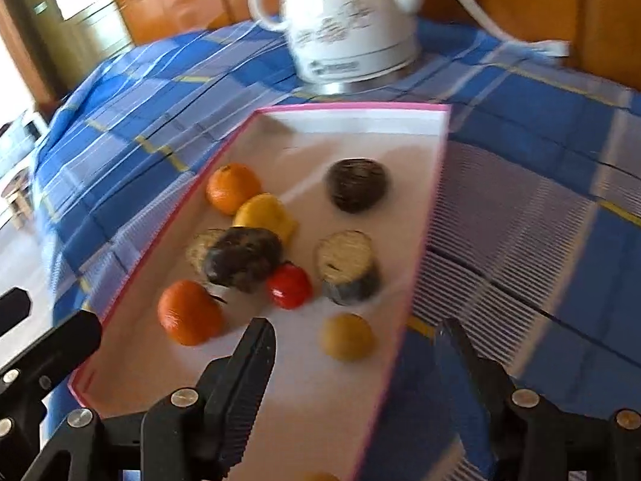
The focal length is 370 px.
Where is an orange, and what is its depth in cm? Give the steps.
Pixel: (232, 184)
Endpoints: (210, 203), (252, 170)
Span in the image = √((252 - 210)² + (203 - 170)²) = 53 px
Real span ≈ 4.2 cm
Depth = focal length · real span / span in the image = 370 · 4.2 / 53 = 29.3 cm
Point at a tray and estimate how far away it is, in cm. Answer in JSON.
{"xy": [319, 408], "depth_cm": 17.5}
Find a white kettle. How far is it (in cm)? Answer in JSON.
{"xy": [350, 4], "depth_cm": 32.1}
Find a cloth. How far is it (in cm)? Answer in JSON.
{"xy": [615, 247], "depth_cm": 20.7}
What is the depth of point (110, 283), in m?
0.25
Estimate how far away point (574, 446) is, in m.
0.06
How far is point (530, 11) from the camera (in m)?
0.37
